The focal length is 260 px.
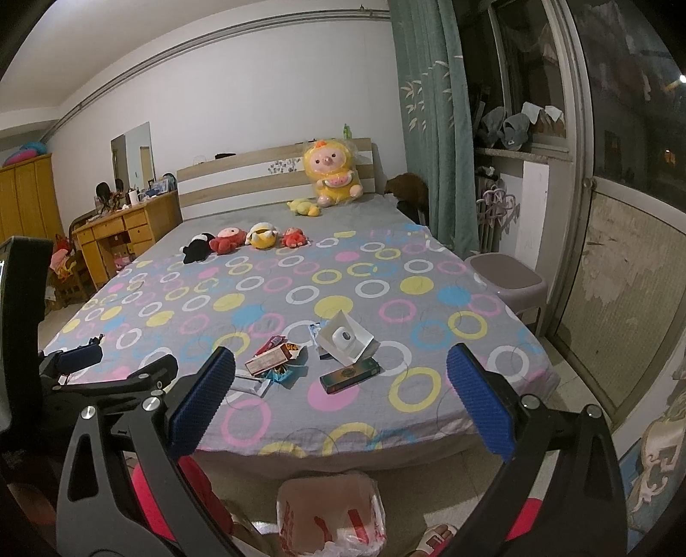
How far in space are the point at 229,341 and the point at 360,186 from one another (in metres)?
1.52

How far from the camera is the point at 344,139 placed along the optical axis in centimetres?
184.7

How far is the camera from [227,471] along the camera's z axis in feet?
1.41

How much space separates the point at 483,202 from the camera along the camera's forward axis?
1.19m

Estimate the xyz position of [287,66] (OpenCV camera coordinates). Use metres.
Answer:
(-0.483, -1.781, 1.689)

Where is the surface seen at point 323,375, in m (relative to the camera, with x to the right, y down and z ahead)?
(-0.043, 0.207, 0.518)

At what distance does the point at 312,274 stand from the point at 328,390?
533 millimetres

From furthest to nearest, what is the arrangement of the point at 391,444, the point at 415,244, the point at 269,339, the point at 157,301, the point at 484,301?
1. the point at 415,244
2. the point at 157,301
3. the point at 484,301
4. the point at 269,339
5. the point at 391,444

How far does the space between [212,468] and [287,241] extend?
1.01m

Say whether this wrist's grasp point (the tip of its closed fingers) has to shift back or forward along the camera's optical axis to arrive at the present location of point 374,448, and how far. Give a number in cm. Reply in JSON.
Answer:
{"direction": "forward", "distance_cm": 25.6}

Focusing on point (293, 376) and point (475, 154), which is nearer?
point (293, 376)

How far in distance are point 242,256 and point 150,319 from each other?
54.4 centimetres

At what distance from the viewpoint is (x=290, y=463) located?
16.55 inches

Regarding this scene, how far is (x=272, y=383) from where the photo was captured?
49.8 centimetres

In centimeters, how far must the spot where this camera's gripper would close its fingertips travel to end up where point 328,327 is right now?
43.2

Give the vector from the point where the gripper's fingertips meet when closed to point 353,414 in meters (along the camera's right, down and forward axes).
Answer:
(0.017, 0.211, 0.296)

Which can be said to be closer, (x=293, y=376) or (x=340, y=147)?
(x=293, y=376)

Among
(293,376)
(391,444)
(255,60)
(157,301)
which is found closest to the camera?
(391,444)

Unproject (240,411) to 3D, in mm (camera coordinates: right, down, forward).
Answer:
(-198, 263, 431)

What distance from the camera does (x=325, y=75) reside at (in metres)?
1.75

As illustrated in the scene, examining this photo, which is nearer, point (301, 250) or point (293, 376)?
point (293, 376)

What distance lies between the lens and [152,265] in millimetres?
1217

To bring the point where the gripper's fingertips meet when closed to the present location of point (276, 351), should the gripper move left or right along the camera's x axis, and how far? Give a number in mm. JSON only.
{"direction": "left", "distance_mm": 135}

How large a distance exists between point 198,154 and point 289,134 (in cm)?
86.8

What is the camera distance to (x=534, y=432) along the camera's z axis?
6.1 centimetres

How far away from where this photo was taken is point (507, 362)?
46.8cm

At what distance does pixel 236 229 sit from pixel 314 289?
0.73 meters
